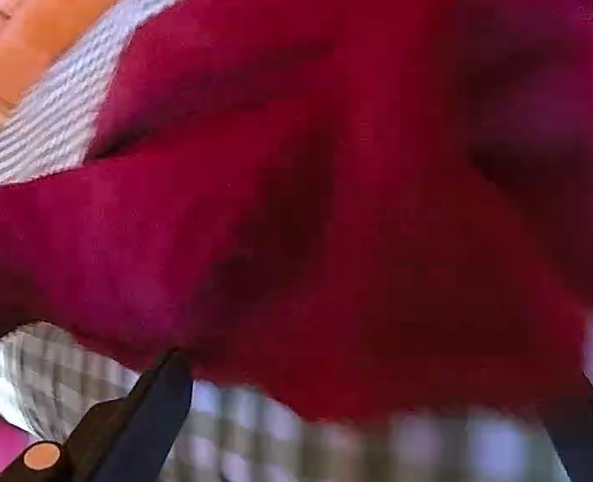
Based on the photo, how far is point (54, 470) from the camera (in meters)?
0.072

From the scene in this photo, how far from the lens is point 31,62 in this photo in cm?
104.7

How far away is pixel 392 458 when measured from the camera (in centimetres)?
17.1

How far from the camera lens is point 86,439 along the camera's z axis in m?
0.083

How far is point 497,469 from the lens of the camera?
0.145 metres

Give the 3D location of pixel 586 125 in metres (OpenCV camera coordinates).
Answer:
(0.096, -0.038, 0.149)

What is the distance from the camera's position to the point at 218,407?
0.778 feet

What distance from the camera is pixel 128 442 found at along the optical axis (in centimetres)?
8.7

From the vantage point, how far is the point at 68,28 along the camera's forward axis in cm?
91.3

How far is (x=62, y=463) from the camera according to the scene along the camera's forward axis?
0.075m
